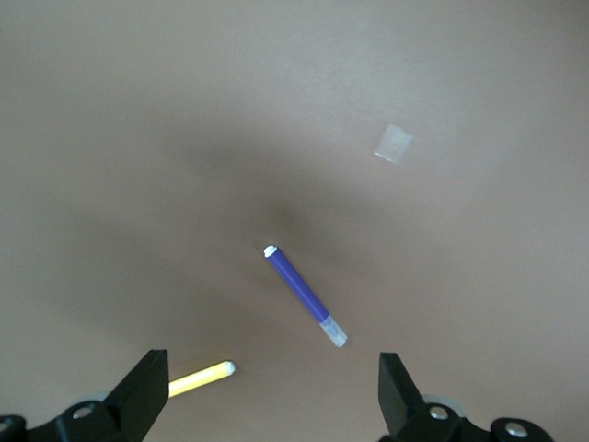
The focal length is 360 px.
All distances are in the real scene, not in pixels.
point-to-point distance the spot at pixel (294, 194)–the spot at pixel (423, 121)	136 mm
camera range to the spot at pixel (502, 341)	384 mm
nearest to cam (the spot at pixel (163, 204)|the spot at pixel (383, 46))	the spot at pixel (383, 46)
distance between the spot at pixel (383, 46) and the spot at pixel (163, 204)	255 mm
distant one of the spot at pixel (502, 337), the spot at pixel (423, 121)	the spot at pixel (502, 337)
